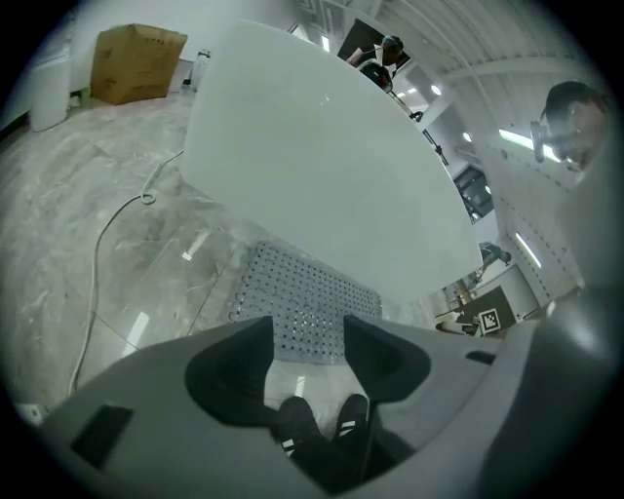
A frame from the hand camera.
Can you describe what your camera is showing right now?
A fisheye view from above shows a large, blank white surface in the middle, a shiny marbled floor with a perforated grey mat and a cable on it, a cardboard box at the upper left, people at the upper right, and dark gripper fingers with someone's shoes at the bottom.
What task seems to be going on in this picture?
It isn't clear, as your gripper is above the floor beside a white surface and doesn't appear to be holding anything.
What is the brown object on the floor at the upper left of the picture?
It is a cardboard box.
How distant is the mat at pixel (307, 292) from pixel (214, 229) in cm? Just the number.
39.2
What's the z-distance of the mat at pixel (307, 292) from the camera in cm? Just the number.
51.8
